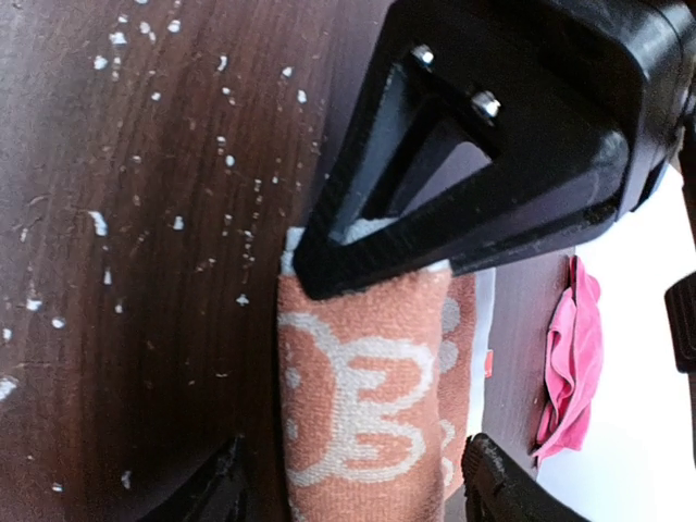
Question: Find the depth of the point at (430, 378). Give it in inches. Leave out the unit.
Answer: 3.4

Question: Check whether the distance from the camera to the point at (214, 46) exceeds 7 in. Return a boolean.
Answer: False

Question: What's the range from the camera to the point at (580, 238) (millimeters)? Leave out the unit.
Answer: 83

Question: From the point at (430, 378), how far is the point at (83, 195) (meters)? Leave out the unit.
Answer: 0.094

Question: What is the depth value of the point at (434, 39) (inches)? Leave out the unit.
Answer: 2.6

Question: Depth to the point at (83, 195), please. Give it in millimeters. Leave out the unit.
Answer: 69

